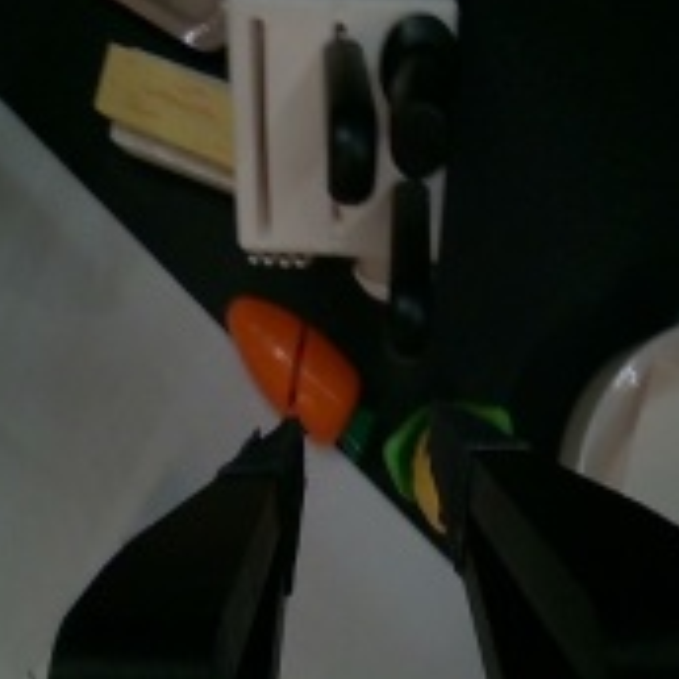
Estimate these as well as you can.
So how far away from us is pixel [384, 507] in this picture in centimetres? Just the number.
31.8
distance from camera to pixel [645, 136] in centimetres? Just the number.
31.2
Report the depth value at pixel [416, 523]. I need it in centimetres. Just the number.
31.6
